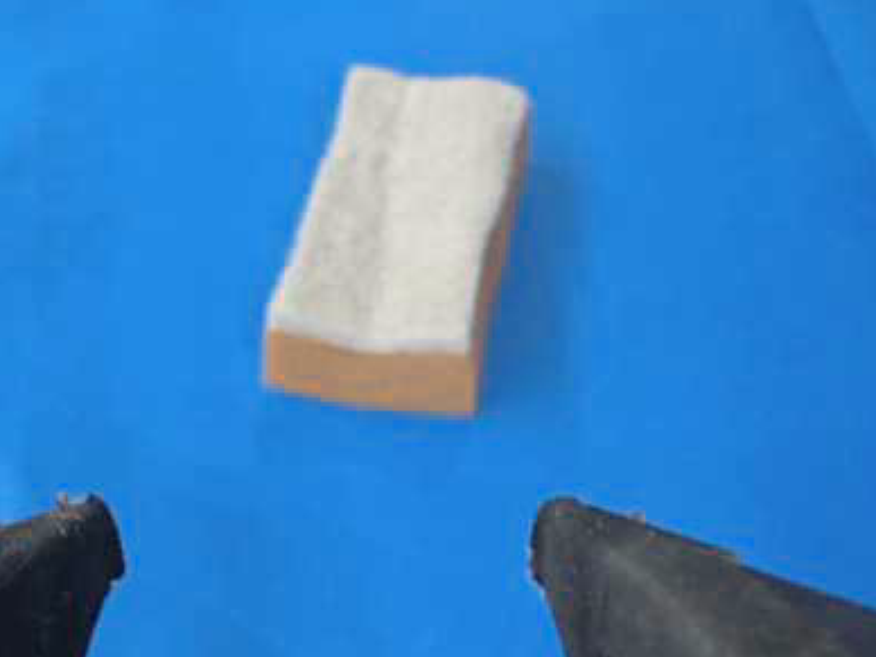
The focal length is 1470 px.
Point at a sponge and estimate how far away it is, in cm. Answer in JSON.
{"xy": [380, 310], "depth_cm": 39.3}
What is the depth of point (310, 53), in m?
0.498
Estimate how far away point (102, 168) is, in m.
0.471
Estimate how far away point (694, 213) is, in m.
0.440
